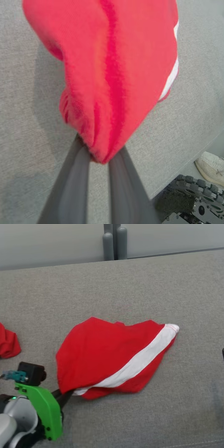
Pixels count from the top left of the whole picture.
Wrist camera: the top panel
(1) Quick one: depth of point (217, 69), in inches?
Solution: About 13in.
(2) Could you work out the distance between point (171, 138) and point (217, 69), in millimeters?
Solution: They're about 218mm apart.
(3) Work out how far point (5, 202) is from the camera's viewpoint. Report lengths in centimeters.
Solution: Estimated at 11cm.
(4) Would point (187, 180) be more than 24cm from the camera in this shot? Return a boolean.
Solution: True
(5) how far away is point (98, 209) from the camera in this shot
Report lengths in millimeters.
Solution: 154mm or so.
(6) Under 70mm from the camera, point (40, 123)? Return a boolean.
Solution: False
